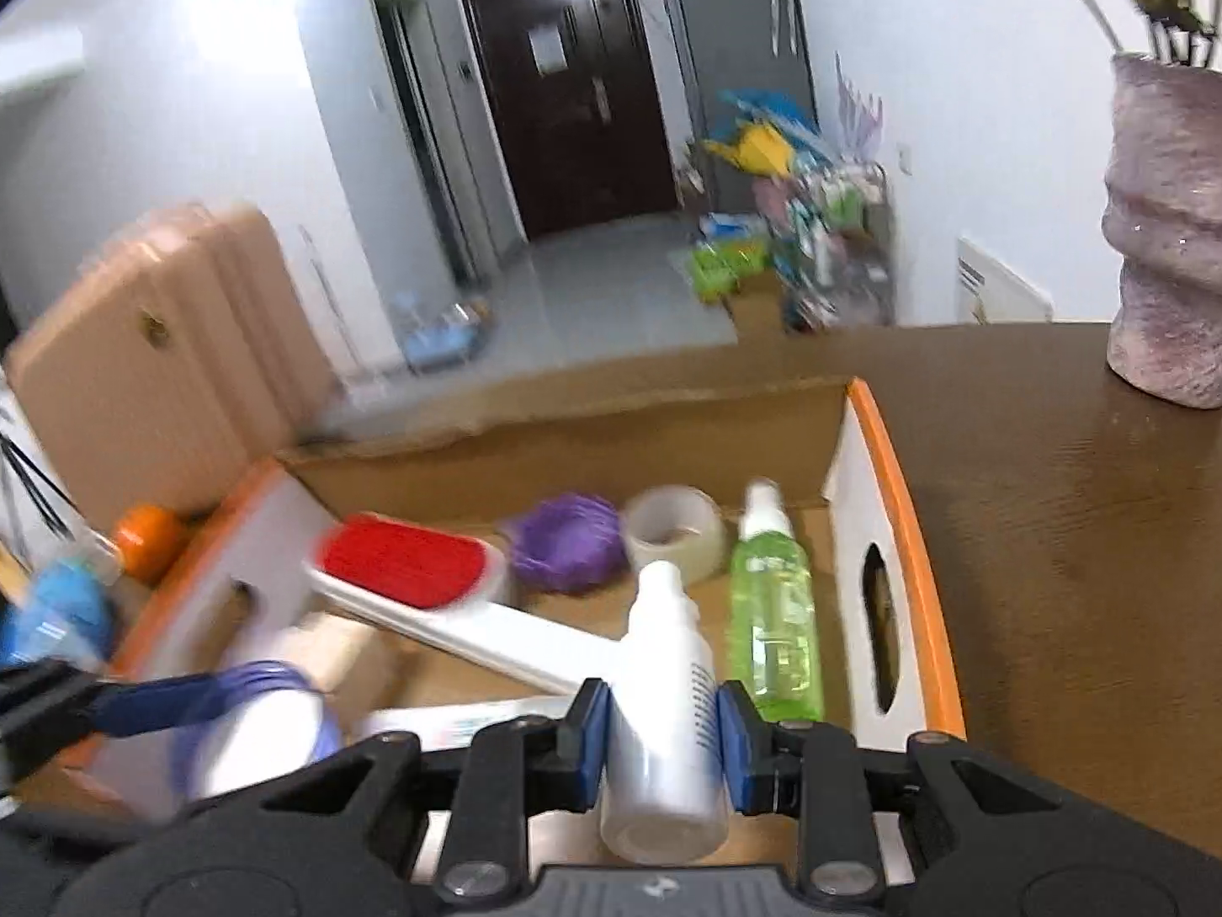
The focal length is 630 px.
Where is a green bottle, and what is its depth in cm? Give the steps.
Position in the image: (772, 614)
Edges: (729, 605), (813, 598)
Apparent size = sqrt((813 - 729)^2 + (605 - 598)^2) = 84 px
Real size: about 3.3 cm
Depth = focal length * real size / apparent size = 630 * 3.3 / 84 = 24.8 cm
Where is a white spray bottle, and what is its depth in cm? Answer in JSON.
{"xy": [666, 698], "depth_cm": 13.9}
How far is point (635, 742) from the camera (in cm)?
12.9
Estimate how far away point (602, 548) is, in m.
0.284
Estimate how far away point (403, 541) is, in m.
0.300
